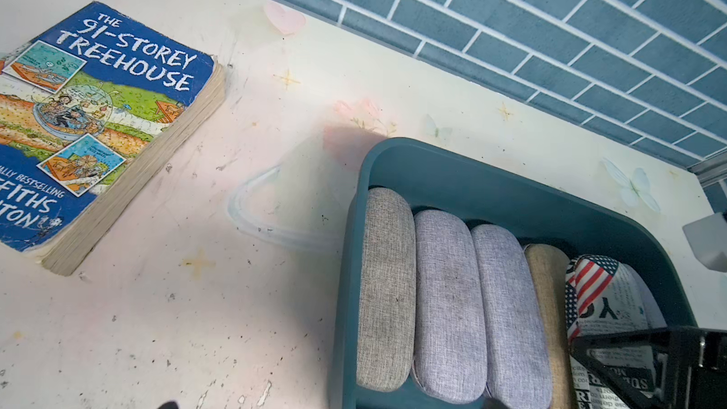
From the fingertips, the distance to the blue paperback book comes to 25.9 centimetres.
